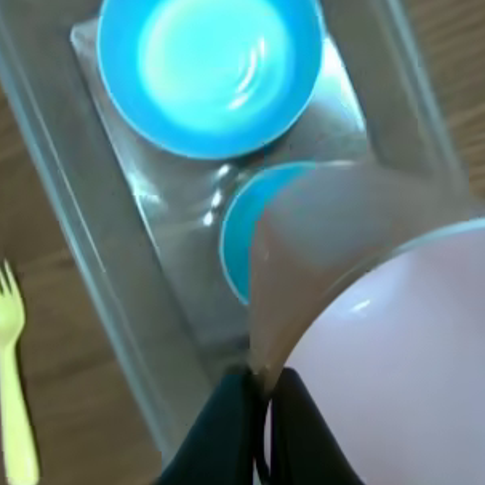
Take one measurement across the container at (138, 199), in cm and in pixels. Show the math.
Physical size: about 26.0 cm
Opposite edges: (56, 211), (419, 59)
Apparent size = sqrt((419 - 56)^2 + (211 - 59)^2) = 394 px
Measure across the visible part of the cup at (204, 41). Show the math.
Physical size: about 12.1 cm
Opposite edges: (99, 30), (320, 54)
Apparent size = sqrt((320 - 99)^2 + (54 - 30)^2) = 222 px
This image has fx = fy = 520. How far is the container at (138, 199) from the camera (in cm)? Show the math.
Depth = focal length * physical size / apparent size = 520 * 26.0 / 394 = 34.3 cm
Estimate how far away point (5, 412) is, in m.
0.346
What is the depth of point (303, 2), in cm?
28.7
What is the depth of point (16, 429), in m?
0.347
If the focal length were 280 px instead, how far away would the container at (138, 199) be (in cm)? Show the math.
Depth = focal length * physical size / apparent size = 280 * 26.0 / 394 = 18.5 cm
